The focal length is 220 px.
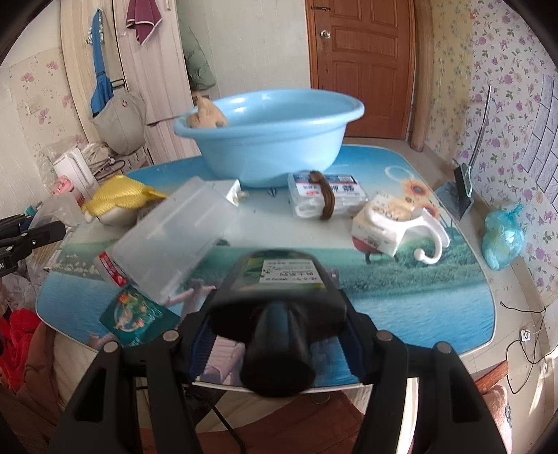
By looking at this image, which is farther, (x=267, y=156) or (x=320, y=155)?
(x=320, y=155)

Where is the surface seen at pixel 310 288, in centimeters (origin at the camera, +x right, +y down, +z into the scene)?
(1.5, 2.9, 9.9)

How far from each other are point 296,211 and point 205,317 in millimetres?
140

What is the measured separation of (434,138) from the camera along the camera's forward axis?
132.1 cm

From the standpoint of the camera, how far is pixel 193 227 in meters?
0.17

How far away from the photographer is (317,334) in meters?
0.09

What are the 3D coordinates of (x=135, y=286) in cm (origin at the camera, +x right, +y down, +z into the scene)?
(-13.9, 5.7, 17.3)

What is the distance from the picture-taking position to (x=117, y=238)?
22.9cm

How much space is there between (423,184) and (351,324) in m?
0.28

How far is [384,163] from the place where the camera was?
307 millimetres

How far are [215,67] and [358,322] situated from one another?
5.681 feet

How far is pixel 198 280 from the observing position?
17.6 centimetres

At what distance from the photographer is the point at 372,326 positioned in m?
0.08

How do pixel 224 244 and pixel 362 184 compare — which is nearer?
pixel 224 244

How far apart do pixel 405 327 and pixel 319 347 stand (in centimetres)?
6.6

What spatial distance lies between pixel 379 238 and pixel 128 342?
0.752ft

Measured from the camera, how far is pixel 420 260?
0.532ft

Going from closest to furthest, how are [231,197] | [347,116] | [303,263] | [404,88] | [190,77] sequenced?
1. [303,263]
2. [347,116]
3. [231,197]
4. [190,77]
5. [404,88]

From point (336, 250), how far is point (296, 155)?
10.5 centimetres

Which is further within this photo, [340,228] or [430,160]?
[430,160]

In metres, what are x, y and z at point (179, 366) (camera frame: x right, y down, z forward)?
(-0.035, 0.049, 0.059)

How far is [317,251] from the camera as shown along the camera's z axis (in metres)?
0.19

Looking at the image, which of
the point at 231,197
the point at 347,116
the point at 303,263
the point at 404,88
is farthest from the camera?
the point at 404,88
